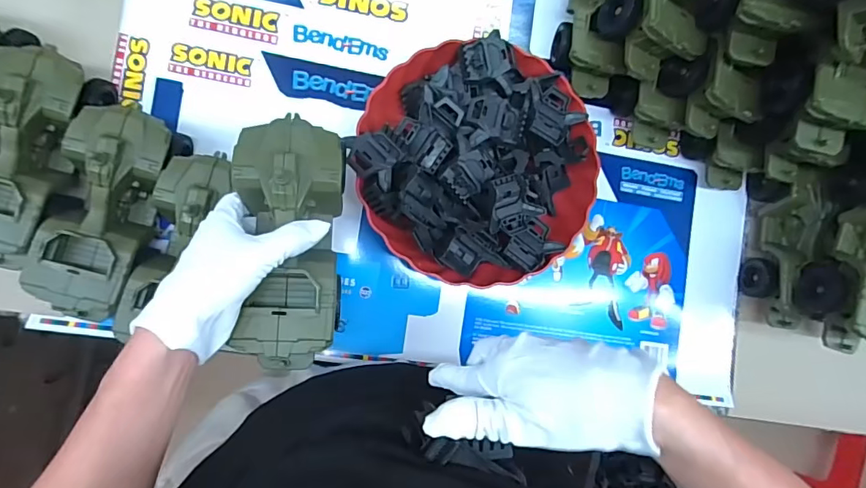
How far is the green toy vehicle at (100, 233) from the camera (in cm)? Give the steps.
Edge pixels: (134, 104), (67, 315)
True size ≈ 19.9 cm
Apparent size = sqrt((134 - 67)^2 + (315 - 104)^2) = 221 px
Focal length ≈ 480 px
Distance = focal length * true size / apparent size = 480 * 19.9 / 221 = 43.2 cm
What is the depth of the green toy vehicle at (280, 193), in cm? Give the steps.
Edge pixels: (289, 112), (282, 370)
True size ≈ 19.7 cm
Apparent size = sqrt((289 - 282)^2 + (370 - 112)^2) = 258 px
Distance = focal length * true size / apparent size = 480 * 19.7 / 258 = 36.7 cm
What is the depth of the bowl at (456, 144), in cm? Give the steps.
Edge pixels: (494, 30), (493, 285)
True size ≈ 26.2 cm
Apparent size = sqrt((494 - 493)^2 + (285 - 30)^2) = 255 px
Distance = focal length * true size / apparent size = 480 * 26.2 / 255 = 49.3 cm
